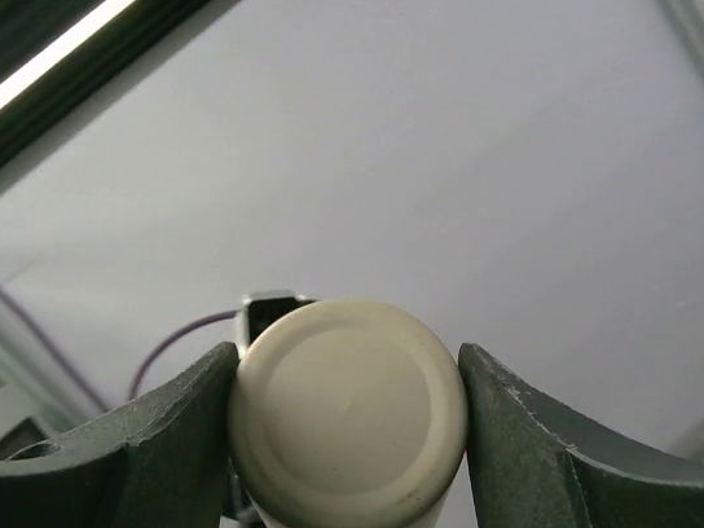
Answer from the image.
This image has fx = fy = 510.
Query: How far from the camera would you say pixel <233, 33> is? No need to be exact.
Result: 0.66 meters.
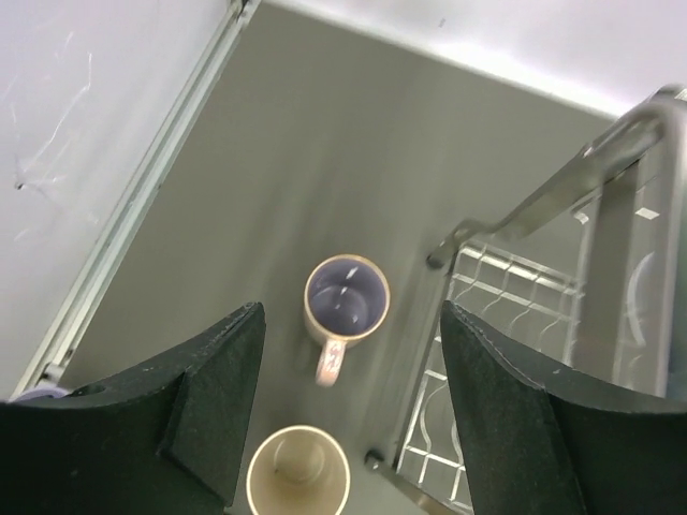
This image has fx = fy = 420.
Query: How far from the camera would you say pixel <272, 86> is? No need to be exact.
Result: 0.64 meters.
